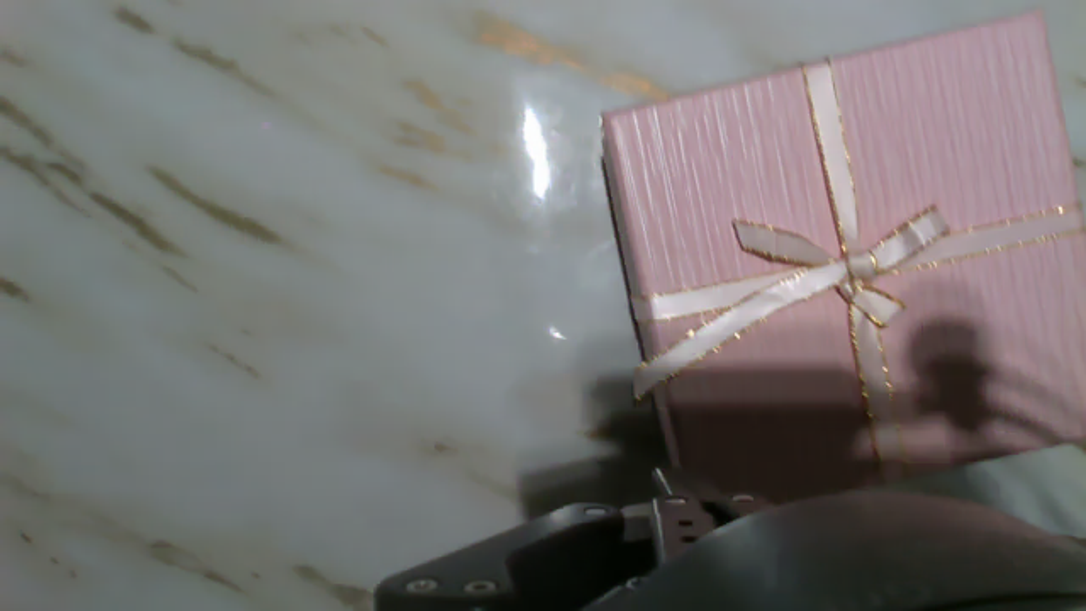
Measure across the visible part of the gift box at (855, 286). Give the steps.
Physical size ≈ 13.7 cm
Opposite edges: (810, 64), (894, 478)
Apparent size = sqrt((894 - 810)^2 + (478 - 64)^2) = 422 px
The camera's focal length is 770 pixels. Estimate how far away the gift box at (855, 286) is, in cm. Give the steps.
Depth = focal length * physical size / apparent size = 770 * 13.7 / 422 = 25.0 cm
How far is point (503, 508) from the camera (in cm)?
35.1
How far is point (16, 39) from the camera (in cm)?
34.4
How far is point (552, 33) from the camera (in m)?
0.334
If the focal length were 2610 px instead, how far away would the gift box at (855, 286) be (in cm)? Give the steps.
Depth = focal length * physical size / apparent size = 2610 * 13.7 / 422 = 84.7 cm
